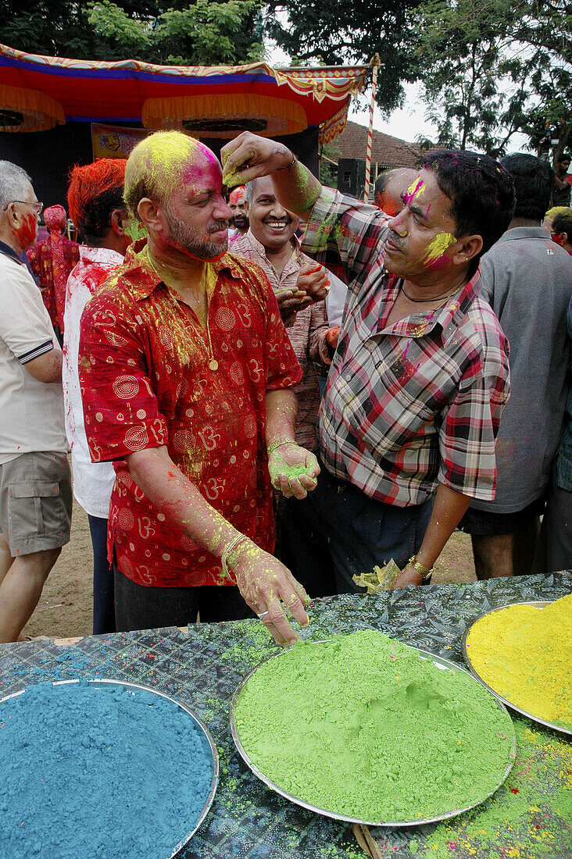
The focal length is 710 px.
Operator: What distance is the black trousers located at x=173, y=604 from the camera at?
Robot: Relative to the camera, the black trousers located at x=173, y=604 sits at a depth of 62.9in.
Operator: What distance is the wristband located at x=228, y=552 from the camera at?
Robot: Relative to the camera, the wristband located at x=228, y=552 sits at a depth of 50.7in.
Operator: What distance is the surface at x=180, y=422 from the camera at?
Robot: Relative to the camera, the surface at x=180, y=422 sits at a depth of 58.9in.
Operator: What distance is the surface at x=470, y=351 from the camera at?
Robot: Relative to the camera, the surface at x=470, y=351 sits at a depth of 63.8in.
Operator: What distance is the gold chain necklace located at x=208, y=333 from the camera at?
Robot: Relative to the camera, the gold chain necklace located at x=208, y=333 sits at a depth of 60.4in.
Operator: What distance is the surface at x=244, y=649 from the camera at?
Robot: Relative to the camera, the surface at x=244, y=649 sits at a depth of 54.1in.
